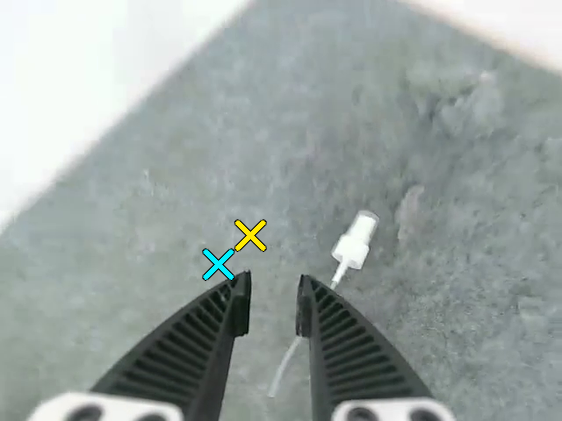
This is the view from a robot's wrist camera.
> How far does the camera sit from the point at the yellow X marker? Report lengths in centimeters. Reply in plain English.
Estimated at 35.7 cm.
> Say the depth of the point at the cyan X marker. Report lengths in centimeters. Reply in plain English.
That's 35.0 cm.
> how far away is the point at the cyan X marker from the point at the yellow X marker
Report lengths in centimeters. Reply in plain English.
They're about 3.9 cm apart.
